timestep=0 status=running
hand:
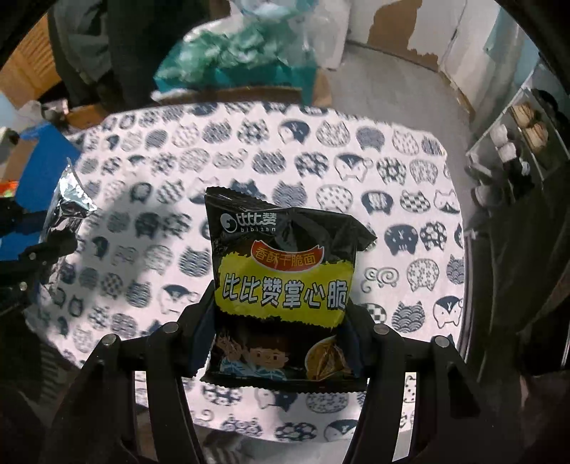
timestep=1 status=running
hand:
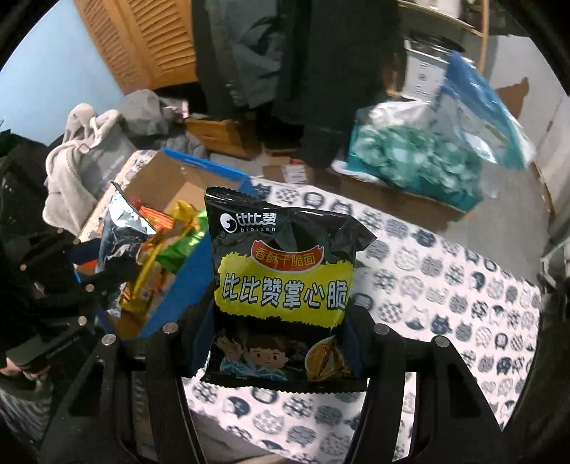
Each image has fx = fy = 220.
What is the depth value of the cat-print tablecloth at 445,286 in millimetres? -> The camera is separated from the cat-print tablecloth at 445,286 by 269 millimeters.
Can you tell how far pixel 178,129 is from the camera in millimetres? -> The depth at pixel 178,129 is 876 millimeters.
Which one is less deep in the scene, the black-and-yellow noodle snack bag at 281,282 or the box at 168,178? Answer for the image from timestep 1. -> Comparing the black-and-yellow noodle snack bag at 281,282 with the box at 168,178, the nearer to the camera is the black-and-yellow noodle snack bag.
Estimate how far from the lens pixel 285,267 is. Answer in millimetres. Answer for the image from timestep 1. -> The depth of pixel 285,267 is 90 millimeters.
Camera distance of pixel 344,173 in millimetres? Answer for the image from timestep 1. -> The depth of pixel 344,173 is 460 millimeters.
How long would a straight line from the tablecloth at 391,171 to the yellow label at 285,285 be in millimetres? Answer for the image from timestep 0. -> The actual distance between the tablecloth at 391,171 and the yellow label at 285,285 is close to 229 millimeters.
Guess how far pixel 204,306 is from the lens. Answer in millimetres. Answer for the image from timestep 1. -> The camera is separated from pixel 204,306 by 88 millimeters.
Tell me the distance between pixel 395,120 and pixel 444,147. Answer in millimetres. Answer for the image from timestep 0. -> The Euclidean distance from pixel 395,120 to pixel 444,147 measures 261 millimeters.
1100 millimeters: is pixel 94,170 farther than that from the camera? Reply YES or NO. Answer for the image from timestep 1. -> NO
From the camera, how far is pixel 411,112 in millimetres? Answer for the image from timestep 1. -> Pixel 411,112 is at a depth of 405 millimeters.
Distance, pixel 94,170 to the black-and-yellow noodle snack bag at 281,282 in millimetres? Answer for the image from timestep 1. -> Pixel 94,170 and the black-and-yellow noodle snack bag at 281,282 are 708 millimeters apart.
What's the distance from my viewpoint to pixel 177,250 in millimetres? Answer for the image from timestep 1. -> The distance between the lens and pixel 177,250 is 273 millimeters.
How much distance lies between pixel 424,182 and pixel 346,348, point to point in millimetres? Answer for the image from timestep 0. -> The 3D distance between pixel 424,182 and pixel 346,348 comes to 244 millimeters.
